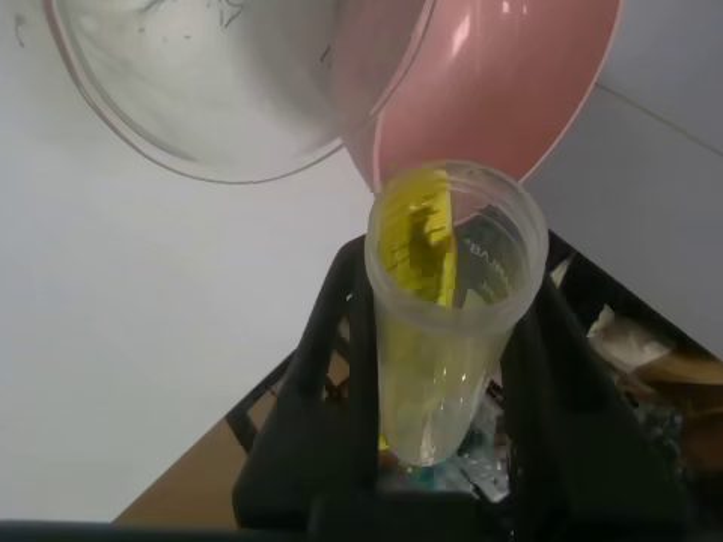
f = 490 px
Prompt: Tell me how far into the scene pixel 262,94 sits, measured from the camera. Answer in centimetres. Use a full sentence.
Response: Along the camera's viewing axis, pixel 262,94 is 22.6 cm out.

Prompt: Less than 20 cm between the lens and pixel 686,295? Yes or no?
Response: No.

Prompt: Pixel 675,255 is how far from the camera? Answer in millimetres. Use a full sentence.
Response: From the viewpoint of this photo, pixel 675,255 is 489 mm away.

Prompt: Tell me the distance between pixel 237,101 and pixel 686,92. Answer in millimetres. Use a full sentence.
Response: A string stretched from pixel 237,101 to pixel 686,92 would measure 301 mm.

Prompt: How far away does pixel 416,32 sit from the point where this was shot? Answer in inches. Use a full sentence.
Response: Pixel 416,32 is at a depth of 6.4 in.

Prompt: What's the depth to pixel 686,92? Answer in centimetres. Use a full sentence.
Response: The distance between the lens and pixel 686,92 is 32.2 cm.

